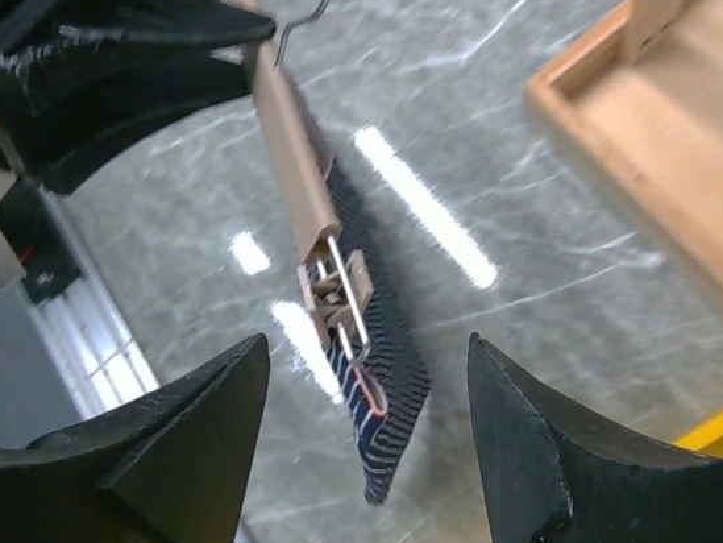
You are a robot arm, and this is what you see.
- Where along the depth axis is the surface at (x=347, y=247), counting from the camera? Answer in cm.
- about 22.9cm
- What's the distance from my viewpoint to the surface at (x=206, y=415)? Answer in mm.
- about 100mm
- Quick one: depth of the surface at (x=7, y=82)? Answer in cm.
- about 20.1cm
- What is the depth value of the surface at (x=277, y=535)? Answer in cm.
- about 47.1cm
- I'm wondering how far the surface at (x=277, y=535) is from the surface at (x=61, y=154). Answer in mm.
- about 380mm
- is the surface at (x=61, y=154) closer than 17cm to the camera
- no
